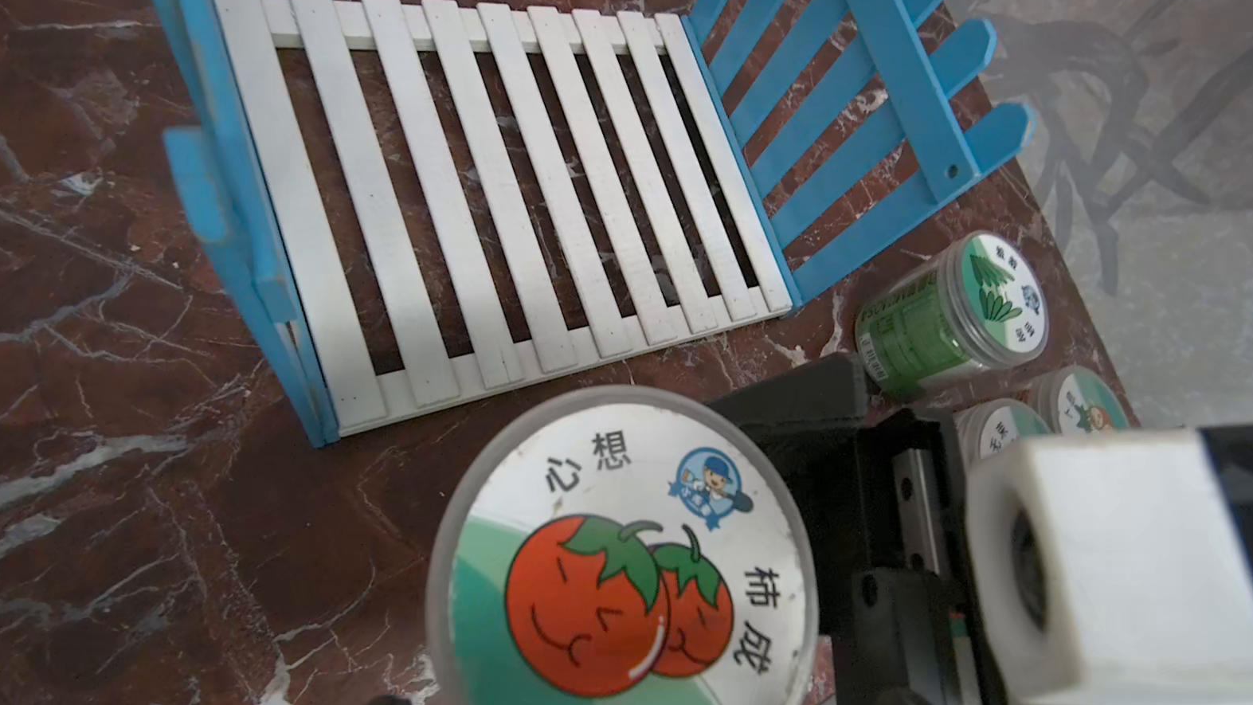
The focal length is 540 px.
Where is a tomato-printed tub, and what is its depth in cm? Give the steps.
Position in the image: (623, 581)
Edge pixels: (429, 578), (816, 636)
Size in pixels = sqrt((816 - 429)**2 + (636 - 578)**2) = 391 px
Physical size ~ 8.1 cm
Depth = focal length * physical size / size in pixels = 540 * 8.1 / 391 = 11.2 cm
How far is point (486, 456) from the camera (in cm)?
11.2
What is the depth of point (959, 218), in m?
0.493
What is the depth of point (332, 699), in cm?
22.0
